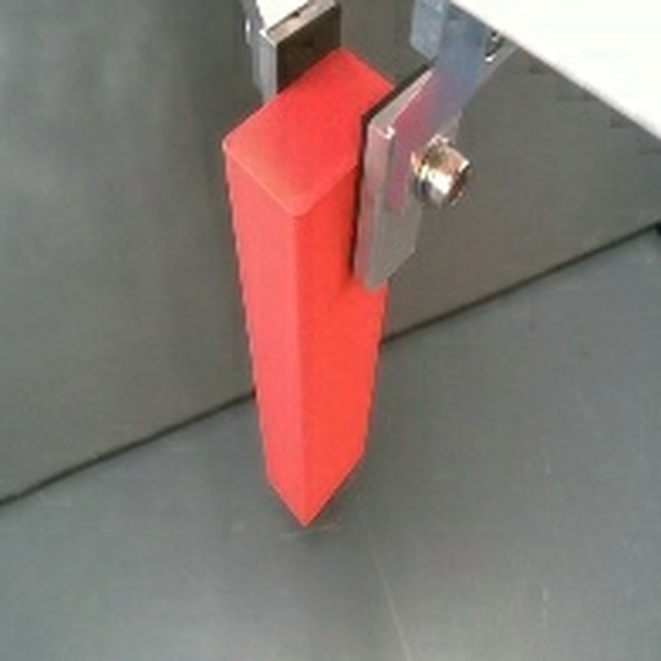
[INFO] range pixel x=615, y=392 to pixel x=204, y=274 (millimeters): 249
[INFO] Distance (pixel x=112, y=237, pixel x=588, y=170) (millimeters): 292
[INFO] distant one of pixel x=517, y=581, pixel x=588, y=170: pixel x=588, y=170
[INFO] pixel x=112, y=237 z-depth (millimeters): 272
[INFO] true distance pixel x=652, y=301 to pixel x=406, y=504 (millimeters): 199
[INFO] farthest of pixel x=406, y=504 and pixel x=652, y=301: pixel x=652, y=301
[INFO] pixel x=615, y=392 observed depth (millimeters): 325
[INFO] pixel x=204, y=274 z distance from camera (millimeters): 290
